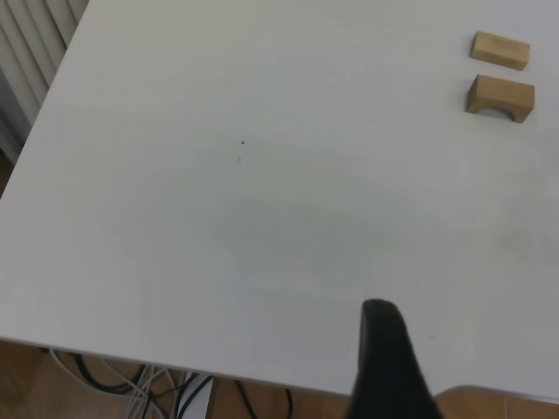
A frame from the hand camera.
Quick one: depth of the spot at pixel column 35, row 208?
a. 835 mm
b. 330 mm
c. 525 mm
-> c. 525 mm
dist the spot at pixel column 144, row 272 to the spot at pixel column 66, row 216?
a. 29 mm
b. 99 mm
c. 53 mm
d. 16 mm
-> b. 99 mm
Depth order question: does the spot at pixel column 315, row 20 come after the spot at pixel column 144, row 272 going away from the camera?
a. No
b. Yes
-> b. Yes
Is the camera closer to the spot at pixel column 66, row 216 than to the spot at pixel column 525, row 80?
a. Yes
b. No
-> a. Yes
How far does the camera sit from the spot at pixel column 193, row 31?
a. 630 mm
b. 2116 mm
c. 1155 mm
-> a. 630 mm
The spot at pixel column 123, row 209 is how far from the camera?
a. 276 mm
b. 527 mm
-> b. 527 mm
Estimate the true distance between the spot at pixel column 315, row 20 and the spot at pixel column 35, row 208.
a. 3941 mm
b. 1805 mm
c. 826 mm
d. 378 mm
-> d. 378 mm
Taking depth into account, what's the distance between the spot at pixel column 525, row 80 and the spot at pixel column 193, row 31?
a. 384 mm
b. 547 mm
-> a. 384 mm
